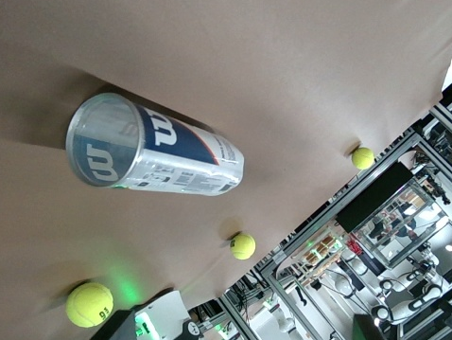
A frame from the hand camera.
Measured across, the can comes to 70 mm.
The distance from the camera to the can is 299 mm.
